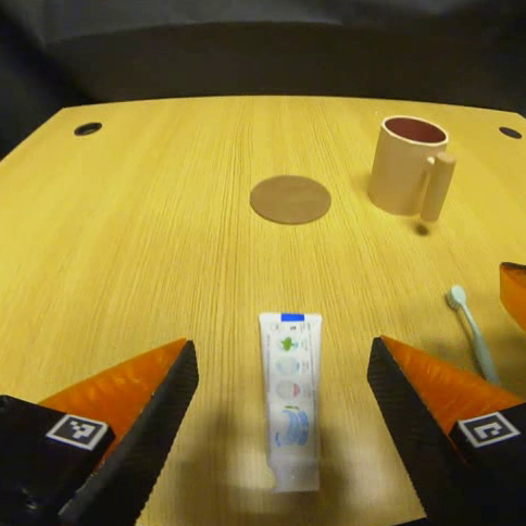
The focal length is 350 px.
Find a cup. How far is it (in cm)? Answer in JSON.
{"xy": [413, 164], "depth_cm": 30.9}
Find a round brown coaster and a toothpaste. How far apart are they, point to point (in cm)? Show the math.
Round brown coaster: at (292, 199), depth ≈ 36.5 cm
Toothpaste: at (287, 327), depth ≈ 23.6 cm
Offset in the image plane ≈ 10.9 cm
Depth offset = 36.5 − 23.6 = 12.9 cm
Straight-line distance = √(offset in the image plane² + depth offset²) = √(10.9² + 12.9²) = 16.9 cm
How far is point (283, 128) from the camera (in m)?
0.505
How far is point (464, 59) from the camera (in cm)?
56.9
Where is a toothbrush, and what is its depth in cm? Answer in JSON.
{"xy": [456, 300], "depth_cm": 25.3}
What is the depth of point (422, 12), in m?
0.504
